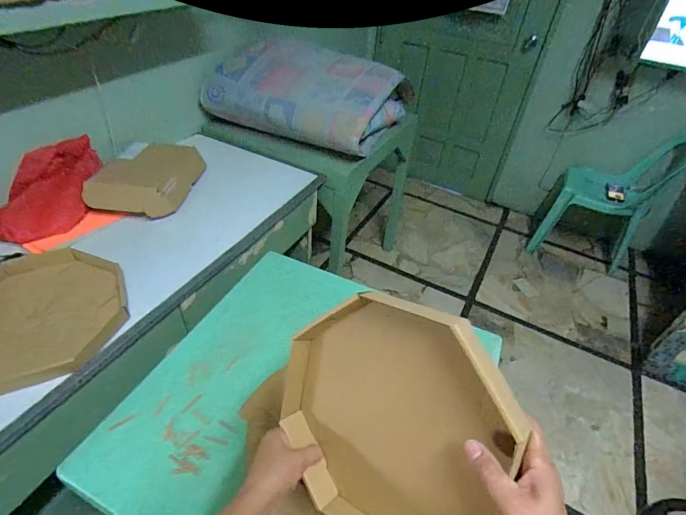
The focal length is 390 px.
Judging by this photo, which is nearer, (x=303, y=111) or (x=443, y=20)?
(x=303, y=111)

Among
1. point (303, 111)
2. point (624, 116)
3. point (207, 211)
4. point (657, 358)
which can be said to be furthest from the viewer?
point (624, 116)

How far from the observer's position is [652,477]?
1300 mm

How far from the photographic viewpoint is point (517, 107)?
2.275m

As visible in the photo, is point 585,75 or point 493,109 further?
point 493,109

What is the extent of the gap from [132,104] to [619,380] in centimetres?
208.3

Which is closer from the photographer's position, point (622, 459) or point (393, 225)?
point (622, 459)

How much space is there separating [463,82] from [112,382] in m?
2.404

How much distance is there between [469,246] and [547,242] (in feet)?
1.444

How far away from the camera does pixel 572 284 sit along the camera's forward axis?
206.9 cm

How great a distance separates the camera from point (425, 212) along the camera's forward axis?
7.589 ft

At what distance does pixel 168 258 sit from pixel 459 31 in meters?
2.125

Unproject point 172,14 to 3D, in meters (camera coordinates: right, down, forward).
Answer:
(-0.535, -0.763, 1.211)

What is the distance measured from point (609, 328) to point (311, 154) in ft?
5.219

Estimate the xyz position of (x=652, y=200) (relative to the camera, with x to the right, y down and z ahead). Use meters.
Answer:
(1.575, -0.289, 1.958)

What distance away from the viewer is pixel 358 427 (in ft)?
1.488

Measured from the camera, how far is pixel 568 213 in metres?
2.140

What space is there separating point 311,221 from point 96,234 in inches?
24.87

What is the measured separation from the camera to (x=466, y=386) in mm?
373

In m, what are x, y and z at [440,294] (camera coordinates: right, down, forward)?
(0.473, 0.183, 1.874)

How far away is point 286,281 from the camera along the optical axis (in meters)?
0.879

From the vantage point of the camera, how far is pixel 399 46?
7.763 ft

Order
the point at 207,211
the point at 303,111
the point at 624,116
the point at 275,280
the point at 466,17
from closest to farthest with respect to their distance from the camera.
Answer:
the point at 275,280, the point at 207,211, the point at 303,111, the point at 624,116, the point at 466,17
